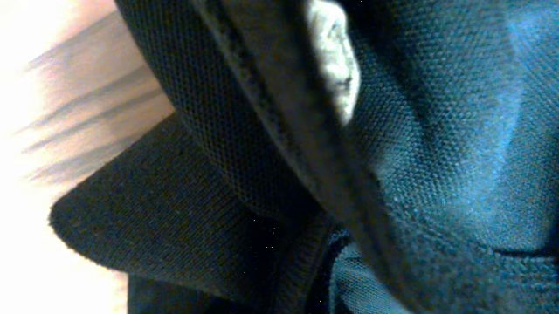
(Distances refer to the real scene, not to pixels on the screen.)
The segment joining point (19, 259) and point (182, 89) has a length of 10 cm.
Of point (238, 257) and point (19, 259), the one in front from the camera's view is point (238, 257).
Along the camera's viewing axis, point (182, 89) is 7 cm out.
